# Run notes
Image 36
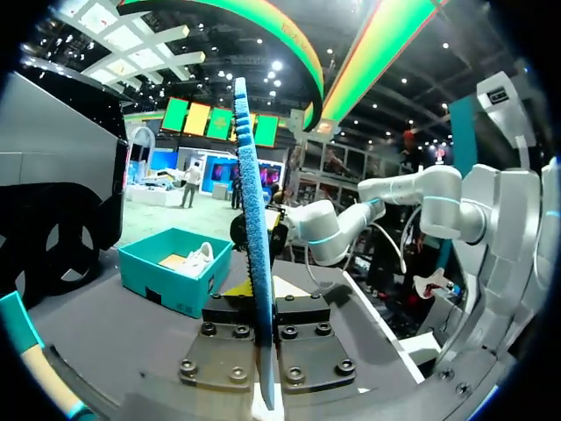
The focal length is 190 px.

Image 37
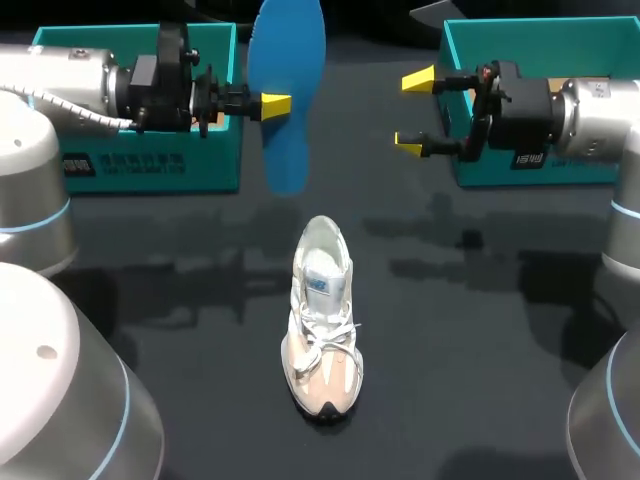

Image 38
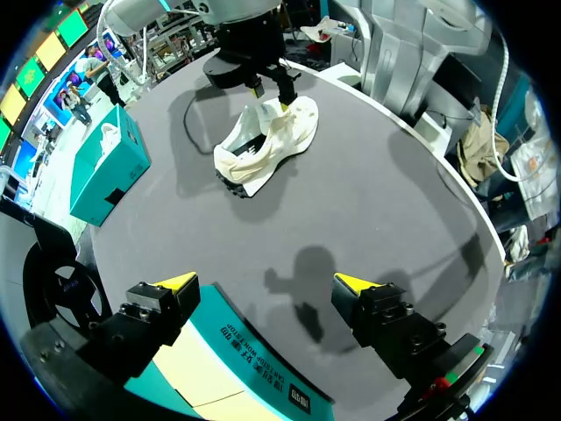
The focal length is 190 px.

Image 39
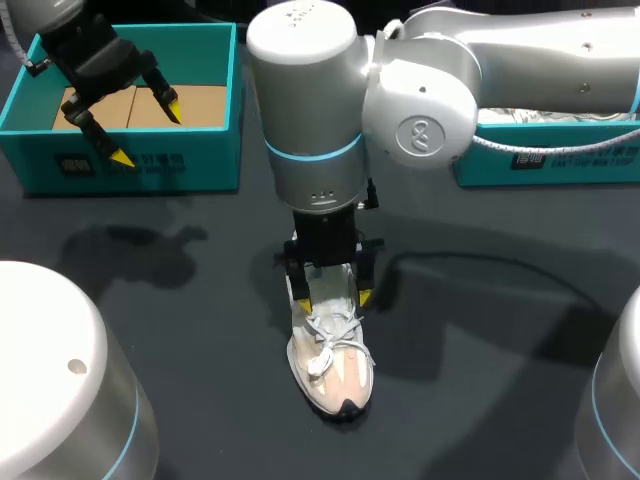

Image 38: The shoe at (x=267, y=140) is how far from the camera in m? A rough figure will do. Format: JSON {"answer_m": 0.3}
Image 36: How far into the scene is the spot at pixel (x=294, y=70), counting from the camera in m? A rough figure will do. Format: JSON {"answer_m": 4.2}
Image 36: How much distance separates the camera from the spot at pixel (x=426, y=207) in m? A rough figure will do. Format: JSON {"answer_m": 0.4}
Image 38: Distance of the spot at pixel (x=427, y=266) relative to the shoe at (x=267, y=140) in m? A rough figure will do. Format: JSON {"answer_m": 0.4}
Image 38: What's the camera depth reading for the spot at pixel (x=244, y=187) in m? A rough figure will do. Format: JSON {"answer_m": 0.4}
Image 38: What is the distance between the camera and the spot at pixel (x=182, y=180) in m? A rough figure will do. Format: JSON {"answer_m": 0.4}
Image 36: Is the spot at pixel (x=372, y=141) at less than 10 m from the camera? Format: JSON {"answer": true}
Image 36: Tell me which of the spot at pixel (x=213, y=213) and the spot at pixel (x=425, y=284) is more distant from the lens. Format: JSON {"answer": "spot at pixel (x=213, y=213)"}
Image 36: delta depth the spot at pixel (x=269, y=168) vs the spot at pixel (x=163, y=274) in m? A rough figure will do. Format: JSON {"answer_m": 6.4}
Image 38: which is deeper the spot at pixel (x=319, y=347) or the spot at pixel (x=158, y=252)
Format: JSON {"answer": "spot at pixel (x=158, y=252)"}
